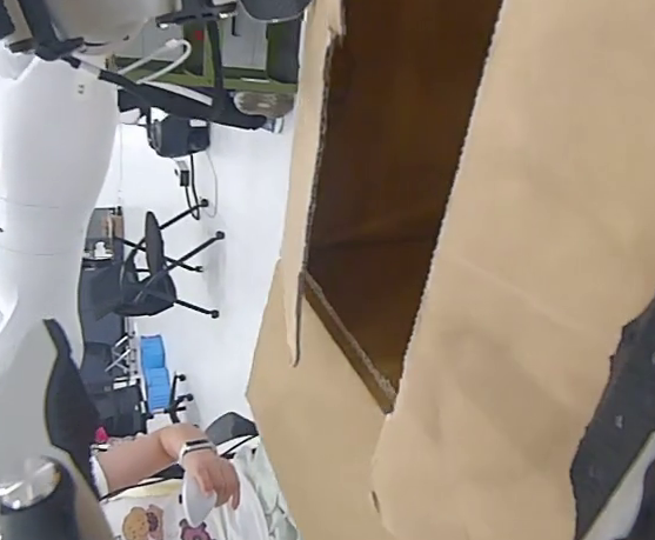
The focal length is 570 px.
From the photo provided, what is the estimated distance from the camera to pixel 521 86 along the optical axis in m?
0.138

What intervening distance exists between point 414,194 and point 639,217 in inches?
10.48

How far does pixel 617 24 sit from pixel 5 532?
0.469ft

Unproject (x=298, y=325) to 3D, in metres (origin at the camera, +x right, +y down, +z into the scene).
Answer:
(-0.020, 0.034, 0.331)

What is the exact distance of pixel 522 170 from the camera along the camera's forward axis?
140 mm

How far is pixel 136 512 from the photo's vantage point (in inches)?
37.86

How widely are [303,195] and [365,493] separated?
15.5 cm

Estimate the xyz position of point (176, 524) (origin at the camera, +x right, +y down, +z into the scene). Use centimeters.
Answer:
(-26.8, 44.3, 96.5)

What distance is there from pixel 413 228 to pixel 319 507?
19.5cm

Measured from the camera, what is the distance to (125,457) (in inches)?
39.13

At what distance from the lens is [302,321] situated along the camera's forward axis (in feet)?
1.112

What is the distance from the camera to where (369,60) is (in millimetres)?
317

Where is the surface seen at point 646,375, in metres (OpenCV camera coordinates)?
(0.050, 0.017, 0.085)

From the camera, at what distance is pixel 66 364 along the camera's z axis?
0.107 meters

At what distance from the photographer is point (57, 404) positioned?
100 mm

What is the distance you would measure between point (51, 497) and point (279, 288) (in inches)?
11.52

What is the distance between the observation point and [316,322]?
0.322 meters

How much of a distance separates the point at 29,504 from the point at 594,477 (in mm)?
83
